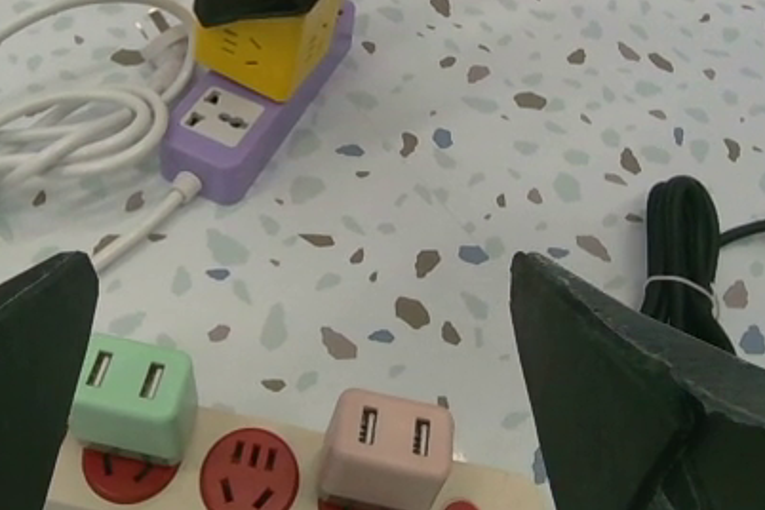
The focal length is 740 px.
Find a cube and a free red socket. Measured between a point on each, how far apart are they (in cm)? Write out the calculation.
Cube: pixel (271, 39), depth ≈ 36.8 cm
Free red socket: pixel (248, 478), depth ≈ 27.1 cm
Gap across the image ≈ 17.5 cm
Depth gap = 36.8 − 27.1 = 9.7 cm
Total distance = √(gap across the image² + depth gap²) = √(17.5² + 9.7²) = 20.0 cm
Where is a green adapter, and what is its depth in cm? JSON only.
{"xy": [139, 398], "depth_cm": 23.8}
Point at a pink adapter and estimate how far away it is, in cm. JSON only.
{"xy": [391, 451], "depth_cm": 23.7}
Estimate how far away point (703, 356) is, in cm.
9.1
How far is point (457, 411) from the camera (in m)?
0.33
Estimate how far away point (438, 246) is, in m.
0.39
